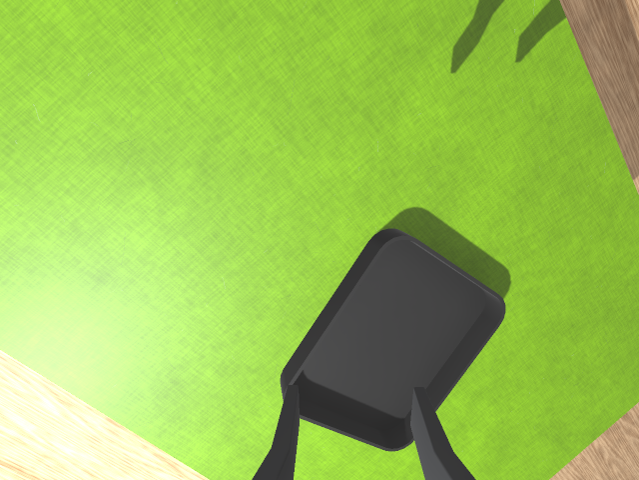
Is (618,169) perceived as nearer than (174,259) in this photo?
No

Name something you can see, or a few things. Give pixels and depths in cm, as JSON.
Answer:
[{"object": "tray", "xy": [390, 340], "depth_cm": 40.9}]

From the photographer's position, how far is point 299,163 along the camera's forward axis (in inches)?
13.08

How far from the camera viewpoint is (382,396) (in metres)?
0.43

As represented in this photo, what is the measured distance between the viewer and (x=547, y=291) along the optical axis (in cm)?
44.7

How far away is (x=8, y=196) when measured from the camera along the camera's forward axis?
28.7 cm

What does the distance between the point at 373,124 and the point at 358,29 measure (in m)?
0.08

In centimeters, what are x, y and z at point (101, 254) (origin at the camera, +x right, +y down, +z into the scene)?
(-20.2, 1.3, 31.5)

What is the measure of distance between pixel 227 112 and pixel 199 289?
0.17m

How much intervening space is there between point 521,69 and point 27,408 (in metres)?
1.34

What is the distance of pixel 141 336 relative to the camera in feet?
1.13

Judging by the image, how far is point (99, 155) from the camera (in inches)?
11.55

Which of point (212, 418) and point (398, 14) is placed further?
point (212, 418)

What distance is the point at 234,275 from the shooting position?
13.70 inches

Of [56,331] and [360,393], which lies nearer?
[56,331]

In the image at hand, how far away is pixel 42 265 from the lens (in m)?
0.31

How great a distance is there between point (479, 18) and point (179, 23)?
0.28m

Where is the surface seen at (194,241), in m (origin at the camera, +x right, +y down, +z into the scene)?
(-0.122, 0.001, 0.330)
